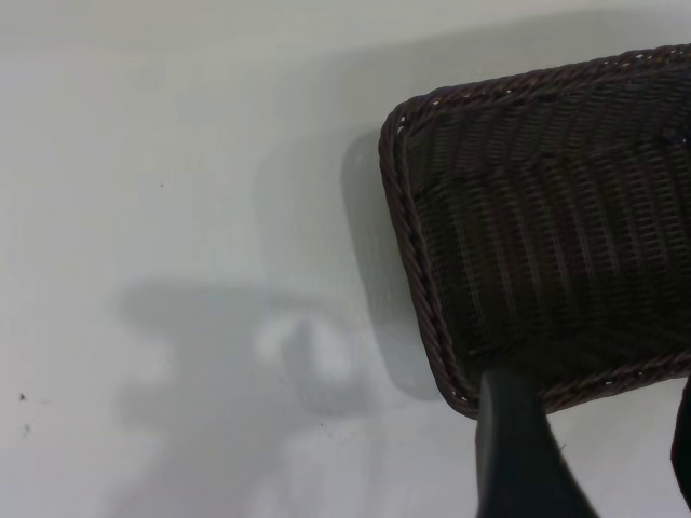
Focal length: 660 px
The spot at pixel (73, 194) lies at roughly forty-six centimetres from the camera.
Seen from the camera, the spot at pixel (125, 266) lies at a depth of forty-six centimetres.
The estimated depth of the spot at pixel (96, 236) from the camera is forty-six centimetres.
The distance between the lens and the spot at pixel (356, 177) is forty-nine centimetres.
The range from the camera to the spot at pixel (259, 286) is forty-seven centimetres.
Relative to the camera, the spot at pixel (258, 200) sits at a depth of forty-eight centimetres.
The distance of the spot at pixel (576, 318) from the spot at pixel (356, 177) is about nineteen centimetres.
